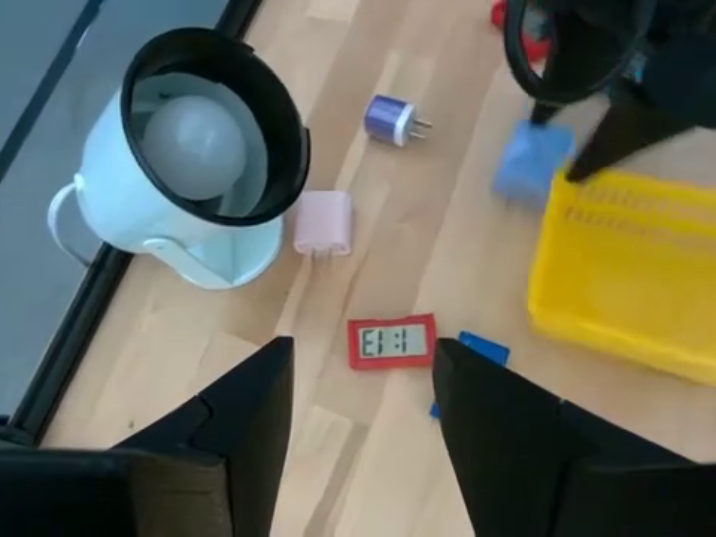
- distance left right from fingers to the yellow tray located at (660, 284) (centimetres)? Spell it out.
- twenty-three centimetres right
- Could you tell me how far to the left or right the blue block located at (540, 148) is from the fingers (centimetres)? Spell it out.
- sixteen centimetres right
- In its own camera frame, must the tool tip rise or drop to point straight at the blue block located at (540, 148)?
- up
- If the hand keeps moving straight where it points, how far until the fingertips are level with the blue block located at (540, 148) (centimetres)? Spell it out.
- twenty-eight centimetres
